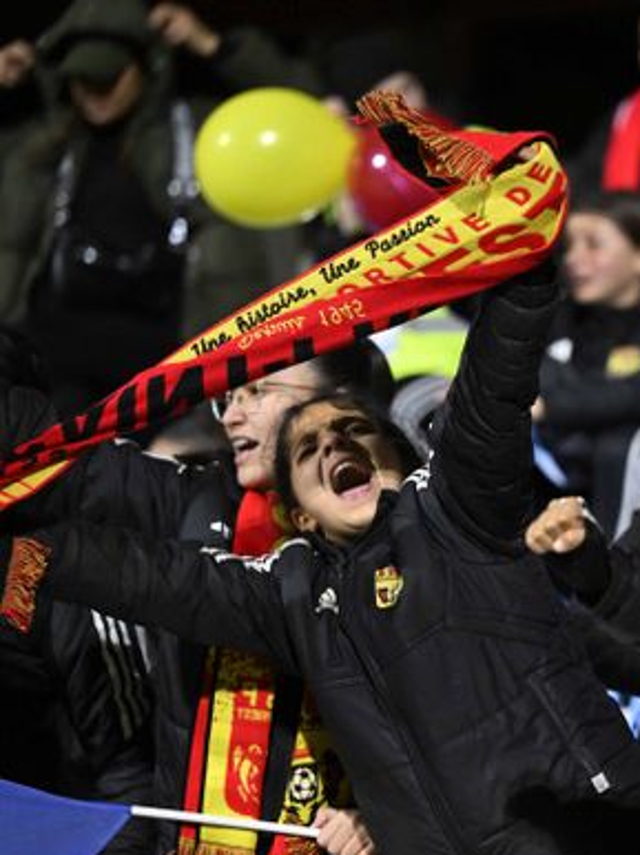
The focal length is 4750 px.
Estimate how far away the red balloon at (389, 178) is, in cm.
1222.7
